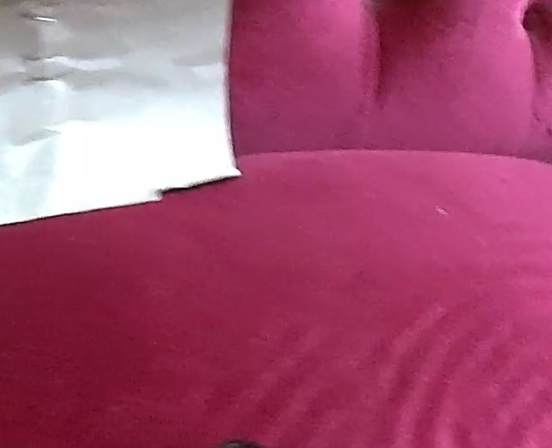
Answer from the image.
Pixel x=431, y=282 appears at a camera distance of 13.6 inches.
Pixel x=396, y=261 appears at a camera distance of 14.1 inches.
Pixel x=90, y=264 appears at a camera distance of 13.0 inches.
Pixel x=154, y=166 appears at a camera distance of 15.9 inches.
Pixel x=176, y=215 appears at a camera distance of 14.8 inches.
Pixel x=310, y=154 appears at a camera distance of 18.2 inches.
